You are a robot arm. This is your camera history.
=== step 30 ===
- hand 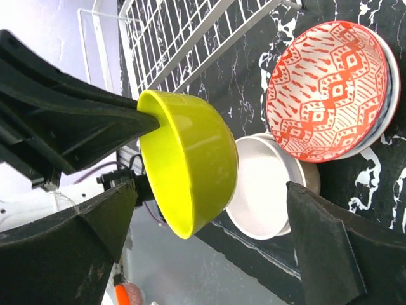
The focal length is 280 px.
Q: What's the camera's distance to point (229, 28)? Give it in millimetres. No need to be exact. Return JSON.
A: {"value_mm": 415}
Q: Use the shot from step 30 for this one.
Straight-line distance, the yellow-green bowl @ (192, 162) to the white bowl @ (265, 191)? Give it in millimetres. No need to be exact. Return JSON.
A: {"value_mm": 149}
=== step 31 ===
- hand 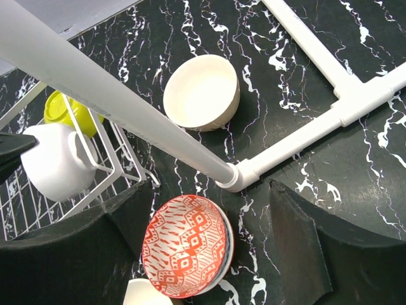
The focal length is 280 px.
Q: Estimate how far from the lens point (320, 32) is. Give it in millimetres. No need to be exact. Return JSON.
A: {"value_mm": 407}
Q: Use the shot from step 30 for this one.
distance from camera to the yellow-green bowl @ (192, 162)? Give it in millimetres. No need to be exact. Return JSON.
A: {"value_mm": 161}
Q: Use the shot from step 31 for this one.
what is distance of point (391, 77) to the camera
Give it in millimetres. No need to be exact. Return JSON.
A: {"value_mm": 314}
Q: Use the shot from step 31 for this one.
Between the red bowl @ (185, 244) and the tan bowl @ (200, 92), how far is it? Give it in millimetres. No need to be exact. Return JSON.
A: {"value_mm": 225}
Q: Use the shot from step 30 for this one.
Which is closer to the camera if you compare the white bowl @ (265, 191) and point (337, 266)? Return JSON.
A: {"value": "point (337, 266)"}
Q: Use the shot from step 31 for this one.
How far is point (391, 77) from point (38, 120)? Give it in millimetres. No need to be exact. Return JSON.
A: {"value_mm": 696}
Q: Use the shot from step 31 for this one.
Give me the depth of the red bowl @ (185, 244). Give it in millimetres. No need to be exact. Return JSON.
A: {"value_mm": 373}
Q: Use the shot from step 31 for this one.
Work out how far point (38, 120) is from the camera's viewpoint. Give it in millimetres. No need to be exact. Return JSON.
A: {"value_mm": 658}
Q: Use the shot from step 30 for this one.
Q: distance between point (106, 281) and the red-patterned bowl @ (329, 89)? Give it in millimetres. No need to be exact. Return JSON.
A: {"value_mm": 252}
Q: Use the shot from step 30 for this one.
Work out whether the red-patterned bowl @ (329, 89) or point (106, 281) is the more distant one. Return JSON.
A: {"value": "red-patterned bowl @ (329, 89)"}
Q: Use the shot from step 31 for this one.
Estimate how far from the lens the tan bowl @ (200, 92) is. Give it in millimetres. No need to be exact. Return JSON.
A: {"value_mm": 426}
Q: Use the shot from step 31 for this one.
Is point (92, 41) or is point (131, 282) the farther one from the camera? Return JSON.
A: {"value": "point (92, 41)"}
